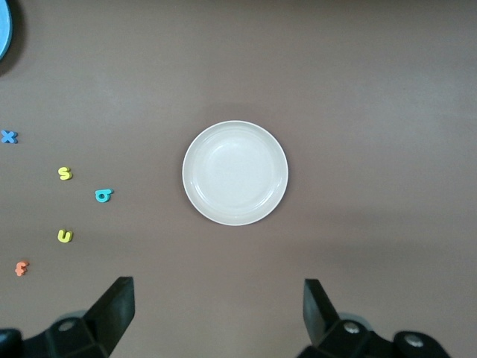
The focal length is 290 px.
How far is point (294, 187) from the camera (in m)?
0.567
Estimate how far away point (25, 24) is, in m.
0.539
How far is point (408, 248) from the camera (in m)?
0.579
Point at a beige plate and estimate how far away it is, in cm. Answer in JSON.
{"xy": [235, 173], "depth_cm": 56.0}
